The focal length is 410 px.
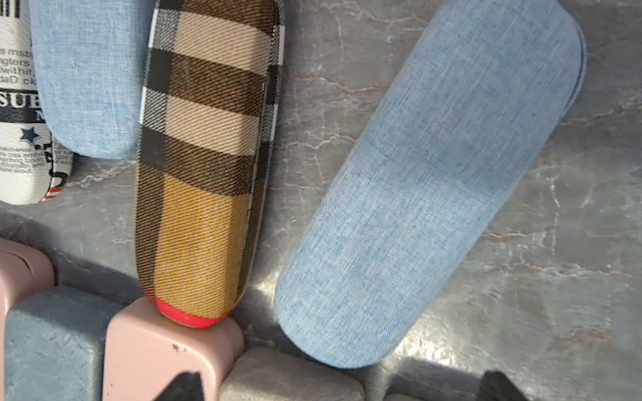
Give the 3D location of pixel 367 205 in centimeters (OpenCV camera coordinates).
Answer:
(1.8, 0.1, 15.7)

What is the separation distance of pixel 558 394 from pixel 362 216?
114mm

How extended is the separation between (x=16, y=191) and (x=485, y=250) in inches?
9.26

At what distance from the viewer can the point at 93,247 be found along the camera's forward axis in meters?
0.252

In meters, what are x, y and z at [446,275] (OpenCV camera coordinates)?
(0.050, 0.027, 0.163)

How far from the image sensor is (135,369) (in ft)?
0.695

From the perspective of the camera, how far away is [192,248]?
18.2 cm

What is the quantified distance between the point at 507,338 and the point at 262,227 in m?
0.124

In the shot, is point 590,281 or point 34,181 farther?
point 34,181

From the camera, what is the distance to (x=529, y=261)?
0.567 feet

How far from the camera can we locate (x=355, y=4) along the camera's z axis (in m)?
0.176

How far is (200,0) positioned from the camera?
0.162 m

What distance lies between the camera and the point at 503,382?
0.090m

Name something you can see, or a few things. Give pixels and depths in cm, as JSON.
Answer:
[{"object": "light blue case", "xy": [429, 173], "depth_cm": 15.1}, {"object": "plaid case", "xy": [206, 142], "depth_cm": 16.9}]

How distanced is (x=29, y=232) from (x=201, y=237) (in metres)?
0.160

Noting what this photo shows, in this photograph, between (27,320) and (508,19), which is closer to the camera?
(508,19)

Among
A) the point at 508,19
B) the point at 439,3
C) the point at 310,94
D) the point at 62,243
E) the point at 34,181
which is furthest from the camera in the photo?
the point at 62,243

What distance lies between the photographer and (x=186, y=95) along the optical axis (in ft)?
0.553
